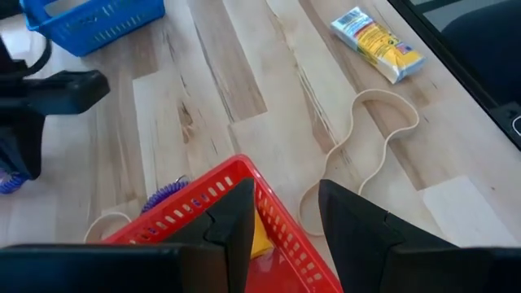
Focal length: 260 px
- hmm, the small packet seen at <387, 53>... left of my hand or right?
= right
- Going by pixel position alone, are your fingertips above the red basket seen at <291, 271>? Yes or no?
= yes
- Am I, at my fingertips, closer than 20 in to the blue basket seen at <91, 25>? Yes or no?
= yes
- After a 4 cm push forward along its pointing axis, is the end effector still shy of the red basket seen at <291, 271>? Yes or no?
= yes
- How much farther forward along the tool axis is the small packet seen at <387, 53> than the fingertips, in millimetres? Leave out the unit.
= 170
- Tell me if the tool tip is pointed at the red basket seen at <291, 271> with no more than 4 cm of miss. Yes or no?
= no
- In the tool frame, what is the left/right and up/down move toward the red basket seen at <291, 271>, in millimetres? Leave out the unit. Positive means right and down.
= (12, 98)
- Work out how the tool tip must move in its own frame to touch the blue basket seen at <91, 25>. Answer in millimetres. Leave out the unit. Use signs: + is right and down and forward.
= (-209, -86, 235)
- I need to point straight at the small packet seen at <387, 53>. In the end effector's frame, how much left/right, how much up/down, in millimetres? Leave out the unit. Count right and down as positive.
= (109, -56)
